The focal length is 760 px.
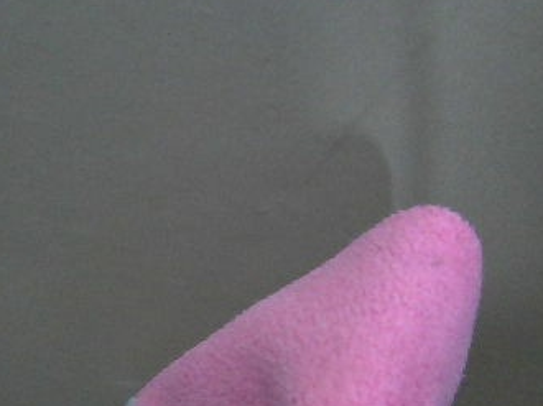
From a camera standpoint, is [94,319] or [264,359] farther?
[94,319]

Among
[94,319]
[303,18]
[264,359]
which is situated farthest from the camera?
[94,319]

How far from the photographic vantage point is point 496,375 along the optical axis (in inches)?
11.18

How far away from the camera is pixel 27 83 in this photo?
10.73 inches

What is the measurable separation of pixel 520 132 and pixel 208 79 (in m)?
0.109

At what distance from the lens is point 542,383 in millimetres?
284

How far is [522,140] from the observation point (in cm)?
26.9

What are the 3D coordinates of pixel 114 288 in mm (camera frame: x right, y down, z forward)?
(-59, 32, 284)

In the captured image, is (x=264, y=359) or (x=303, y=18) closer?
(x=264, y=359)

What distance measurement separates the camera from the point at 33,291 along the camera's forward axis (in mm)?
285

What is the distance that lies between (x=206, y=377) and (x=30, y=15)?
0.142 m

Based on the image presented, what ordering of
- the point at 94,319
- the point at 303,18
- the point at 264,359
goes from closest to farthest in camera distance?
the point at 264,359
the point at 303,18
the point at 94,319

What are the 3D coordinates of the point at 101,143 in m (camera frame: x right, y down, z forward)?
(-0.062, -0.022, 0.275)

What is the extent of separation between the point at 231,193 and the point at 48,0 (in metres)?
0.093

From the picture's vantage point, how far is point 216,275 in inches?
11.07

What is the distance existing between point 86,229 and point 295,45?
101 mm

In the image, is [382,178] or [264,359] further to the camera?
[382,178]

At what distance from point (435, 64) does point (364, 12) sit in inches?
1.18

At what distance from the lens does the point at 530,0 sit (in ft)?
0.859

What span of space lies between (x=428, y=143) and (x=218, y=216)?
7.9cm

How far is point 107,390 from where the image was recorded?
290 millimetres

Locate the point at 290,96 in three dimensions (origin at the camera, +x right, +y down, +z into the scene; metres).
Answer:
(0.006, -0.037, 0.269)

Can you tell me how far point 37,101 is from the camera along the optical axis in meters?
0.274
